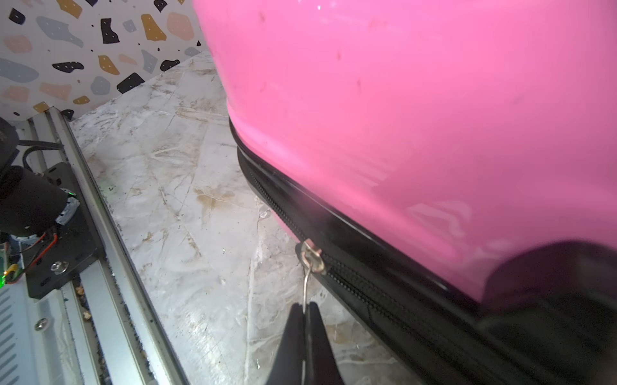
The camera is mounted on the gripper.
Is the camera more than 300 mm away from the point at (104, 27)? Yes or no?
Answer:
Yes.
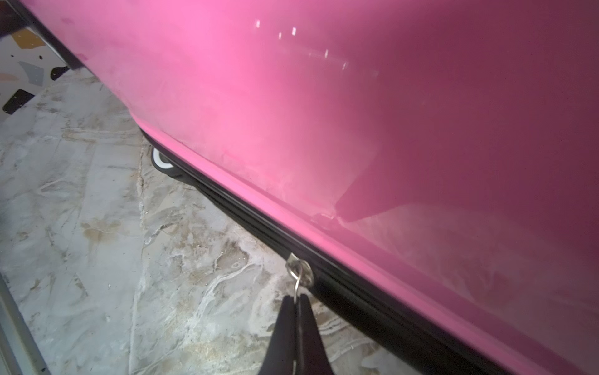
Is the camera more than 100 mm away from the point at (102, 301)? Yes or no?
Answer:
Yes.
